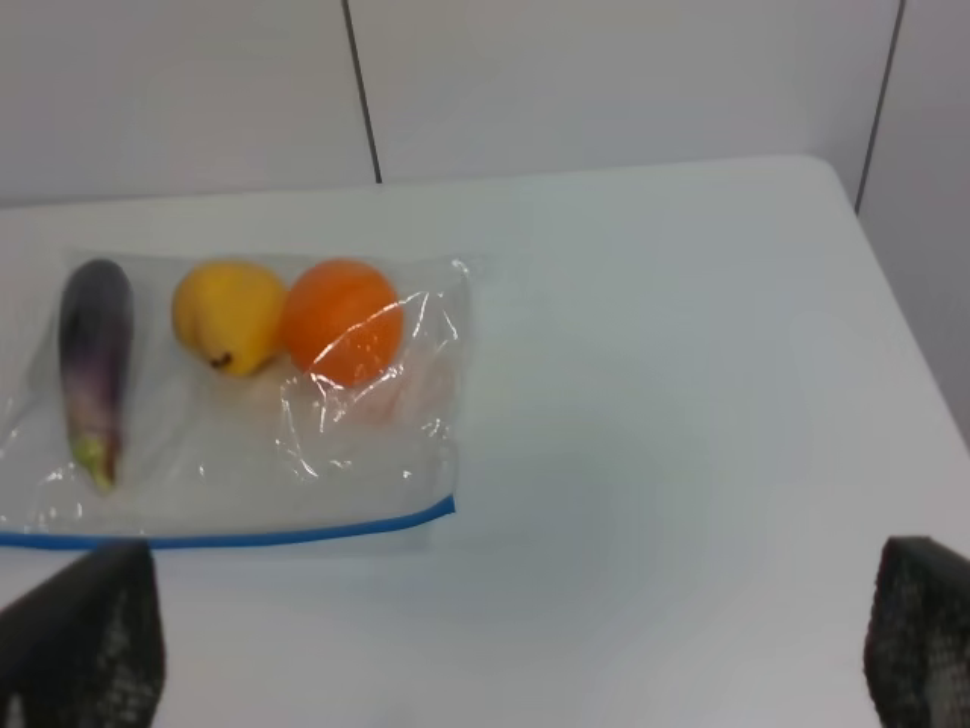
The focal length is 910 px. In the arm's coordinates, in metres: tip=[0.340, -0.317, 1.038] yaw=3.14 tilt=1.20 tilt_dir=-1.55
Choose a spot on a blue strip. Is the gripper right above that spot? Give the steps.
Blue strip: at (52, 542)
Where the gripper would land: below the image
Offset right in the image ≈ -0.252 m
Offset up in the image ≈ 0.231 m
Image right, in the arm's axes = (cos(yaw), sin(yaw)) = (cos(3.14), sin(3.14)) = (-1.000, 0.002)
Image up, in the arm's axes = (-sin(yaw), cos(yaw)) = (-0.002, -1.000)
Move = offset right * image right + offset up * image up = -0.252 * (-1.000, 0.002) + 0.231 * (-0.002, -1.000) = (0.252, -0.232) m
New position = tip + move = (0.340, -0.317) + (0.252, -0.232) = (0.592, -0.549) m
Length of the move = sqrt(0.252^2 + (-0.232)^2) = 0.343 m
Lined up (within 0.02 m)? 0.343 >= 0.02, so no
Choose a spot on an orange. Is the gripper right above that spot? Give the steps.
Orange: at (341, 325)
Where the gripper would land: below the image
Offset right in the image ≈ -0.103 m
Offset up in the image ≈ 0.351 m
Image right, in the arm's axes = (cos(yaw), sin(yaw)) = (cos(3.14), sin(3.14)) = (-1.000, 0.002)
Image up, in the arm's axes = (-sin(yaw), cos(yaw)) = (-0.002, -1.000)
Move = offset right * image right + offset up * image up = -0.103 * (-1.000, 0.002) + 0.351 * (-0.002, -1.000) = (0.102, -0.351) m
New position = tip + move = (0.340, -0.317) + (0.102, -0.351) = (0.442, -0.668) m
Length of the move = sqrt(0.102^2 + (-0.351)^2) = 0.366 m
Lined up (within 0.02 m)? 0.366 >= 0.02, so no
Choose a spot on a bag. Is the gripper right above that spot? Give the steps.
Bag: at (275, 455)
Where the gripper would land: below the image
Offset right in the image ≈ -0.141 m
Offset up in the image ≈ 0.284 m
Image right, in the arm's axes = (cos(yaw), sin(yaw)) = (cos(3.14), sin(3.14)) = (-1.000, 0.002)
Image up, in the arm's axes = (-sin(yaw), cos(yaw)) = (-0.002, -1.000)
Move = offset right * image right + offset up * image up = -0.141 * (-1.000, 0.002) + 0.284 * (-0.002, -1.000) = (0.140, -0.284) m
New position = tip + move = (0.340, -0.317) + (0.140, -0.284) = (0.480, -0.601) m
Length of the move = sqrt(0.140^2 + (-0.284)^2) = 0.317 m
Lined up (within 0.02 m)? 0.317 >= 0.02, so no
